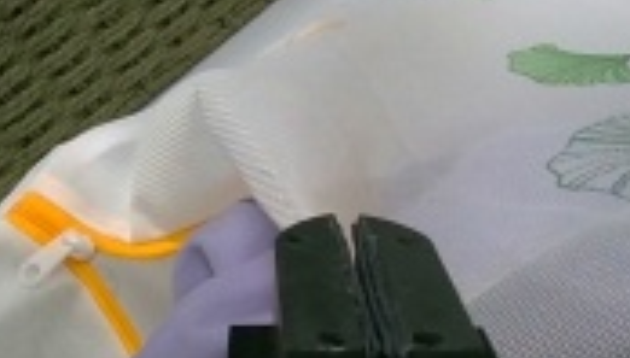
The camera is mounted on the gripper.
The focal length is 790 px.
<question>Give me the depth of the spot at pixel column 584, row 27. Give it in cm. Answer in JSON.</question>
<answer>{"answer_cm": 30.6}</answer>
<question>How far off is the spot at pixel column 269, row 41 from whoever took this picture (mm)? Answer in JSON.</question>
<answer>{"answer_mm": 371}</answer>
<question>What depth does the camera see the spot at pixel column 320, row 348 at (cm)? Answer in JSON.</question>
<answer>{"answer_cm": 7.7}</answer>
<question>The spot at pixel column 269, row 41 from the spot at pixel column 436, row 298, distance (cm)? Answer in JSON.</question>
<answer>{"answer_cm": 29.7}</answer>
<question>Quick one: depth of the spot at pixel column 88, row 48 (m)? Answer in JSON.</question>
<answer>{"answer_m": 0.338}</answer>
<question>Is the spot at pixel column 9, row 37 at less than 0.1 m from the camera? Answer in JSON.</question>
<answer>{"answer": false}</answer>
